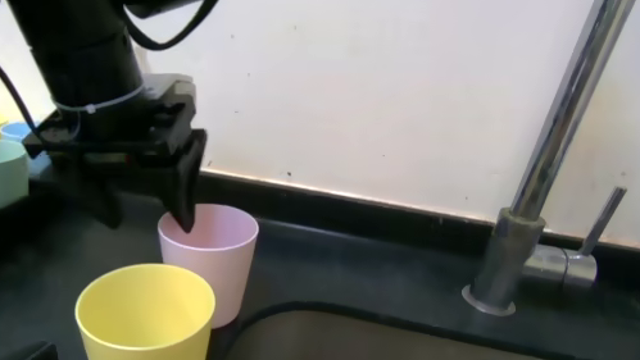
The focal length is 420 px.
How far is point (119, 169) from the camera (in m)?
0.27
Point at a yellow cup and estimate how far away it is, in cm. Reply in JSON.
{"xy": [144, 309], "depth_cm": 27.1}
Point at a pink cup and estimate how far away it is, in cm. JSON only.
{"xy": [212, 251], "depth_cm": 29.3}
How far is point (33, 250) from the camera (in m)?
0.41
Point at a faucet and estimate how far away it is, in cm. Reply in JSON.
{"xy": [517, 258], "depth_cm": 36.4}
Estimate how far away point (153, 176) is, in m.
0.27
